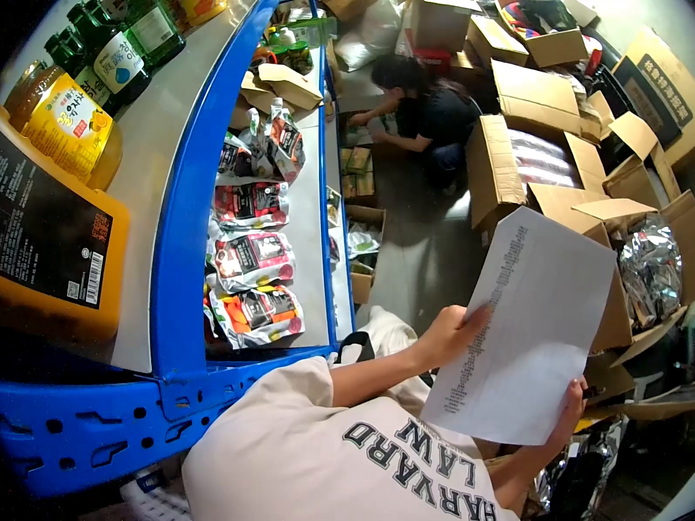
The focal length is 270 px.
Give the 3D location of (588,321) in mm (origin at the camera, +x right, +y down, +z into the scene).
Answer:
(318, 82, 241)

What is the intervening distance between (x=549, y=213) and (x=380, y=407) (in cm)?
75.0

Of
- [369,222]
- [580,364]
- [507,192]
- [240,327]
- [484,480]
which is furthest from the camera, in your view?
[369,222]

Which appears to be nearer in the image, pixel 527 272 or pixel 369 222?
pixel 527 272

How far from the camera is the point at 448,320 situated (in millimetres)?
294

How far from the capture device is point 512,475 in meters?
0.25

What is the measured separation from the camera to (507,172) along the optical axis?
770mm

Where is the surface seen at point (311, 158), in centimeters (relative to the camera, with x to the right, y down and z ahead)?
(-11.5, -31.3, 77.9)

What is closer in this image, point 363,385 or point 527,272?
point 527,272

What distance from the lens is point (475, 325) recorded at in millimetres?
290

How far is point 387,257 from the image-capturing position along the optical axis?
1400 millimetres

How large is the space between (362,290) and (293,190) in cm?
59.0

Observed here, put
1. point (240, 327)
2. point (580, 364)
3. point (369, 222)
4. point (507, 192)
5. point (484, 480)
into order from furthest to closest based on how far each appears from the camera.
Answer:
point (369, 222), point (507, 192), point (240, 327), point (580, 364), point (484, 480)

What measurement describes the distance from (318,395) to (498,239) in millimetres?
284

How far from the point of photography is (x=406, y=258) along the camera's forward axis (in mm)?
1379

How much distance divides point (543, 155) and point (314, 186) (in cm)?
95.2

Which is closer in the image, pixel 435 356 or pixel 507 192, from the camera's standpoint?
pixel 435 356

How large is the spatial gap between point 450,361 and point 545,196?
69.3 cm

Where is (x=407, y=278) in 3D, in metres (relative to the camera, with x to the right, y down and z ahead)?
(0.306, 0.090, 1.343)

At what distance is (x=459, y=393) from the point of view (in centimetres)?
28.2

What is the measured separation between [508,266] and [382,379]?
0.673 ft

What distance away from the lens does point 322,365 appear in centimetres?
32.6

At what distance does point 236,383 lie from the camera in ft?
0.66
